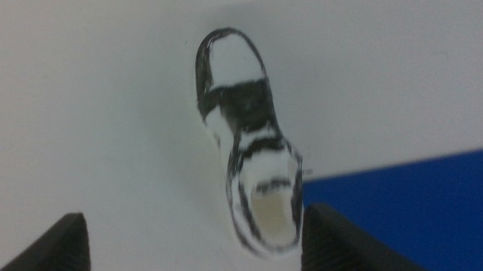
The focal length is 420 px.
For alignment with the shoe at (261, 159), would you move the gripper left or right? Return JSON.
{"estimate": "right"}
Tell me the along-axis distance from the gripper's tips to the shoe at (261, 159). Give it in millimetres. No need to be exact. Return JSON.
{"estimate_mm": 125}
